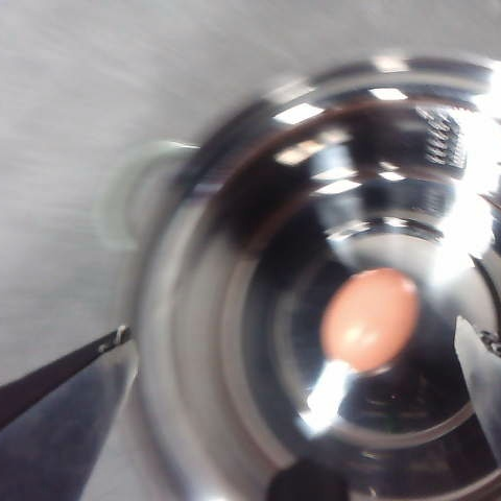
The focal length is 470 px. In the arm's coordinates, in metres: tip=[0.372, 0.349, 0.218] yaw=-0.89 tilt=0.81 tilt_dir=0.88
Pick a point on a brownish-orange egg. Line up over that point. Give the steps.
Brownish-orange egg: pixel (370, 318)
Spot straight below the gripper: (351, 403)
Gap right in the image ≈ 0.016 m
Gap up in the image ≈ 0.033 m
Image right, in the arm's axes = (cos(yaw), sin(yaw)) = (cos(-0.89), sin(-0.89)) = (0.629, -0.777)
Image up, in the arm's axes = (-sin(yaw), cos(yaw)) = (0.777, 0.629)
Move = gap right × image right + gap up × image up = 0.016 × (0.629, -0.777) + 0.033 × (0.777, 0.629) = (0.036, 0.008) m
Goal = tip + move = (0.372, 0.349) + (0.036, 0.008) = (0.408, 0.357) m
Length of the move = √(0.036² + 0.008²) = 0.037 m
Lined up already (within 0.02 m)? 0.037 ≥ 0.02, so no
